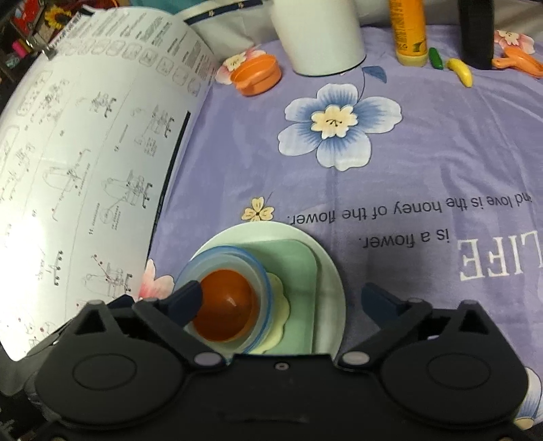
Operator: Given 4 in, is the pale green round plate at pixel column 331, row 271 nearer the camera than that? (Y/N)
Robot: N
Operator: How much distance separates the camera from the orange bowl at pixel column 227, row 305 in inches? Reply in plain English.
Robot: Roughly 8.7 in from the viewpoint.
Operator: Work out how far the green square plate at pixel column 295, row 258 is from the camera's viewpoint. Answer in inches. Reply in plain English.
Robot: Approximately 9.1 in.
